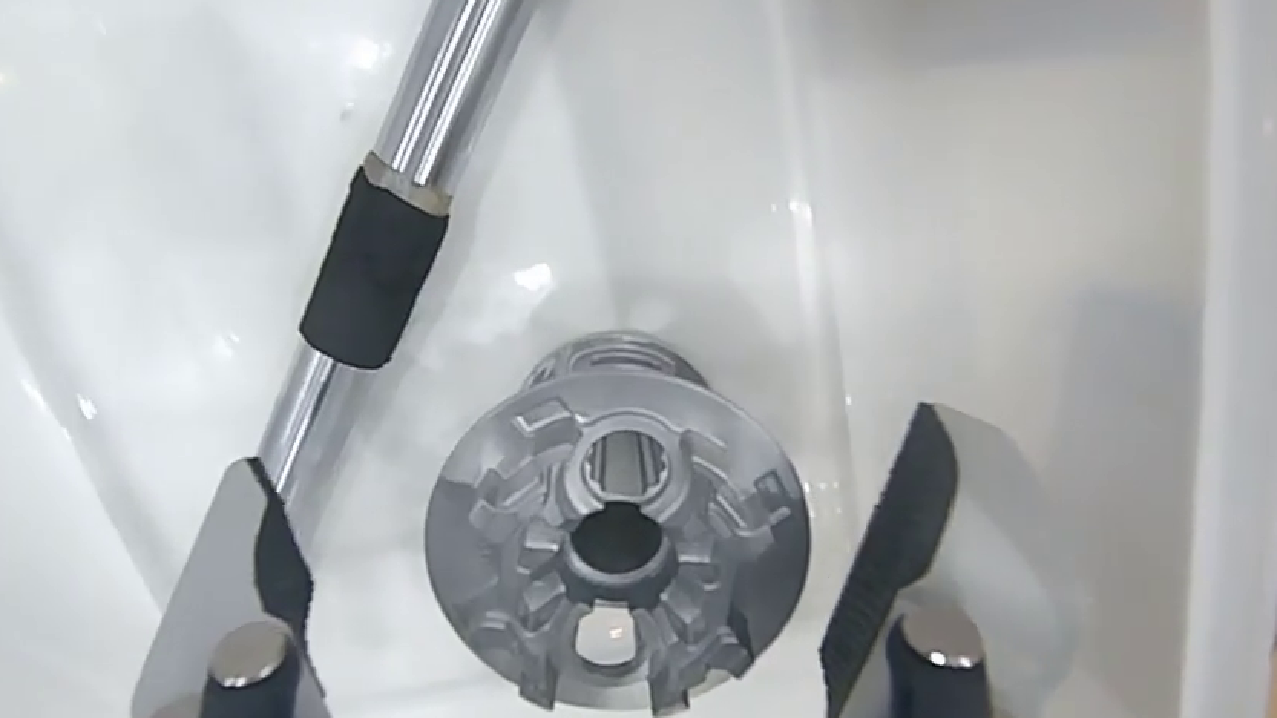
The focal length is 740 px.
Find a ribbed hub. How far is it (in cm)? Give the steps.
Position in the image: (613, 562)
Endpoints: (480, 420), (754, 659)
Apparent size = √((754 - 480)² + (659 - 420)²) = 364 px
Real size ≈ 5.7 cm
Distance from the camera = focal length · real size / apparent size = 740 · 5.7 / 364 = 11.6 cm
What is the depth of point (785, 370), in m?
0.165
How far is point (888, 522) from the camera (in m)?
0.098
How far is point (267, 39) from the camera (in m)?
0.141
